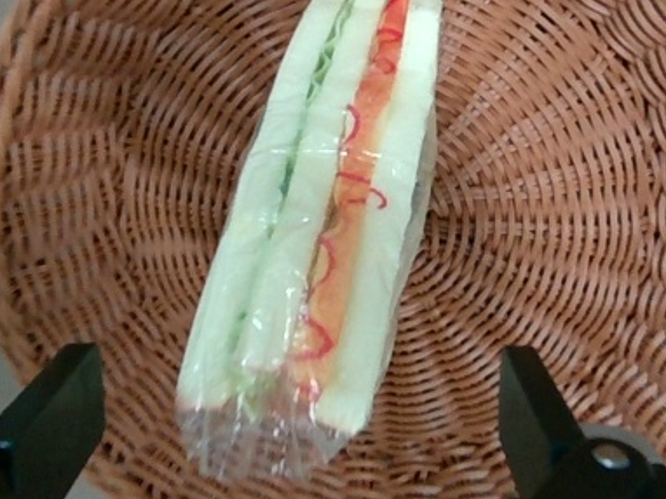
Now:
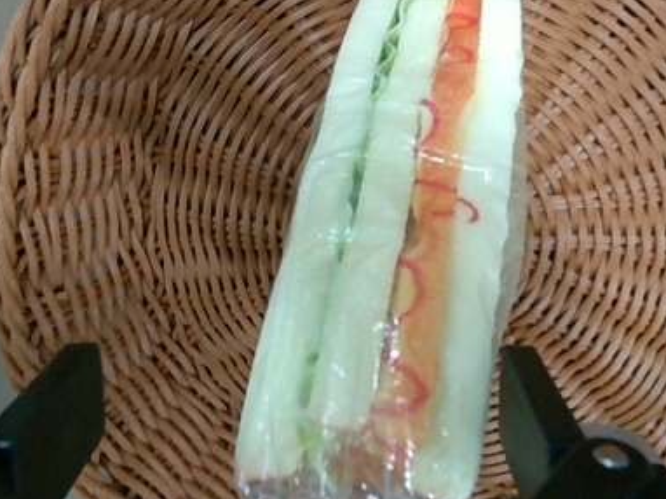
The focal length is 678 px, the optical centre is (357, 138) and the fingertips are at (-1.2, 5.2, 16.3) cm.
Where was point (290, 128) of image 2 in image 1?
[246, 124]
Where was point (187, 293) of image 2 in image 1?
[155, 269]
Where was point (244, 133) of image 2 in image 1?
[206, 127]
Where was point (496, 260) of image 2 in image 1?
[397, 241]
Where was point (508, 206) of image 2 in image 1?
[412, 196]
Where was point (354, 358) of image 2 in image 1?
[271, 315]
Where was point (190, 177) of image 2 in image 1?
[159, 165]
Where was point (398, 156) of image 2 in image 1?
[323, 152]
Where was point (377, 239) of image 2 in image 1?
[298, 221]
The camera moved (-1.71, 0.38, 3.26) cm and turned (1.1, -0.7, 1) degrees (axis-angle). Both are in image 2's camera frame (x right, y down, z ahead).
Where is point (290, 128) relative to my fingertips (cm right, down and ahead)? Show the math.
Match in image 1: (246, 124)
Lens distortion: small
With the camera's turn undone = (246, 124) rotated by (-1.1, 0.7, -1) degrees = (254, 139)
Shift in x = 254 - 290 = -36 px
Pixels from centre = 254 - 357 = -103 px
Depth = (focal length * move right - pixels from centre * move ahead) / shift = (678 * (-1.71) - (-103) * 3.26) / (-36) = (-1159.38 - (-335.78)) / (-36) = -823.6 / (-36) = 22.9 cm
Right of the camera = (x - centre x) * depth / focal length = (290 - 357) * 22.9 / 678 = -2.3 cm
Down from the camera = (y - centre y) * depth / focal length = (128 - 138) * 22.9 / 678 = -0.3 cm
From the fingertips = (right, down, depth) - fingertips = (-2.3, -0.3, 22.9) - (-1.2, 5.2, 16.3) = (-1.1, -5.5, 6.6) cm
Between the fingers? no
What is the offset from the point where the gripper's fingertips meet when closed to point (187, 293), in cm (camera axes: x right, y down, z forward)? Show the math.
Match in image 1: (155, 269)
Lens distortion: small
With the camera's turn undone = (155, 269) rotated by (-1.1, 0.7, -1) degrees = (166, 286)
Shift in x = 166 - 187 = -21 px
Pixels from centre = 166 - 357 = -191 px
Depth = (focal length * move right - pixels from centre * move ahead) / shift = (678 * (-1.71) - (-191) * 3.26) / (-21) = (-1159.38 - (-622.66)) / (-21) = -536.72 / (-21) = 25.6 cm
Right of the camera = (x - centre x) * depth / focal length = (187 - 357) * 25.6 / 678 = -6.4 cm
Down from the camera = (y - centre y) * depth / focal length = (293 - 138) * 25.6 / 678 = 5.9 cm
From the fingertips = (right, down, depth) - fingertips = (-6.4, 5.9, 25.6) - (-1.2, 5.2, 16.3) = (-5.2, 0.7, 9.3) cm
Between the fingers? no
